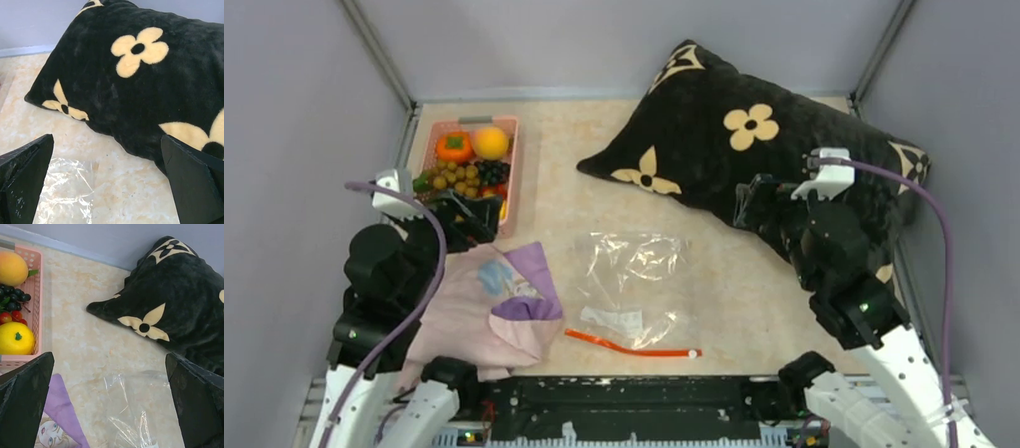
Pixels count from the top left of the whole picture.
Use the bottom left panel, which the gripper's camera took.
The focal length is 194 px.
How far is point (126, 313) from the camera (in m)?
0.54
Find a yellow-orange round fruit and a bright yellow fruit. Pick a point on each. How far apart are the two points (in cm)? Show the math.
Yellow-orange round fruit: pixel (7, 267), depth ≈ 42.5 cm
Bright yellow fruit: pixel (12, 338), depth ≈ 34.9 cm
Difference across the image ≈ 16.3 cm
Depth difference = 42.5 − 34.9 = 7.6 cm
Distance = √(difference across the image² + depth difference²) = √(16.3² + 7.6²) = 18.0 cm
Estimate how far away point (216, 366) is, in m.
0.58
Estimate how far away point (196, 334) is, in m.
0.54
